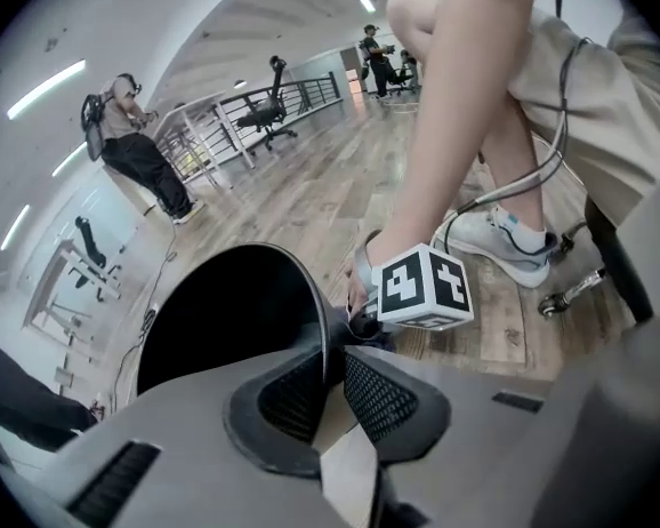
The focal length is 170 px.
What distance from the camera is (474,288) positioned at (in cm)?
29.7

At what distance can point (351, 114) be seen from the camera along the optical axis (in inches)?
72.70

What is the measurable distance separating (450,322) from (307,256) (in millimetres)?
411

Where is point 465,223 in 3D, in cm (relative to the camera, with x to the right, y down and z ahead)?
(31.3, -9.4, 33.3)

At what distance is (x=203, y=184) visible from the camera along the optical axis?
2102 millimetres

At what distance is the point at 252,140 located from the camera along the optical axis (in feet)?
7.87

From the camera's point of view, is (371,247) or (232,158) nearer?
(371,247)

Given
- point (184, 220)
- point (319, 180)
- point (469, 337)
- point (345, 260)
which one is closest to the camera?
point (469, 337)

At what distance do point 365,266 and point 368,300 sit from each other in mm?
42

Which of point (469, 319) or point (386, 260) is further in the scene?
point (386, 260)

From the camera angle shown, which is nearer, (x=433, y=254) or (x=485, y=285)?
(x=433, y=254)

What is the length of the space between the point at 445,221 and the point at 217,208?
4.489 feet

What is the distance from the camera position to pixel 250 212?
2.747 ft

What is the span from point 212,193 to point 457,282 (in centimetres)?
199.7

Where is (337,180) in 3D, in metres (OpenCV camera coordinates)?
(0.033, -0.385, 0.741)

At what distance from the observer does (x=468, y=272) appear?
32.1 cm

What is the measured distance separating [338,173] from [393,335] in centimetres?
76.1

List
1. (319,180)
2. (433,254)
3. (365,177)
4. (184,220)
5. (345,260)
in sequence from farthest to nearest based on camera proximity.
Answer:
(184,220), (319,180), (365,177), (345,260), (433,254)

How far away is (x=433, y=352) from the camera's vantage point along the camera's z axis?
0.26 metres

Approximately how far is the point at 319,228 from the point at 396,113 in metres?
1.83

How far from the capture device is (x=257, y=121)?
1.56 meters

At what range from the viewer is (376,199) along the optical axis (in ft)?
1.86

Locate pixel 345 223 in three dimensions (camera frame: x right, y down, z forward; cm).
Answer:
(4.9, -13.0, 53.9)
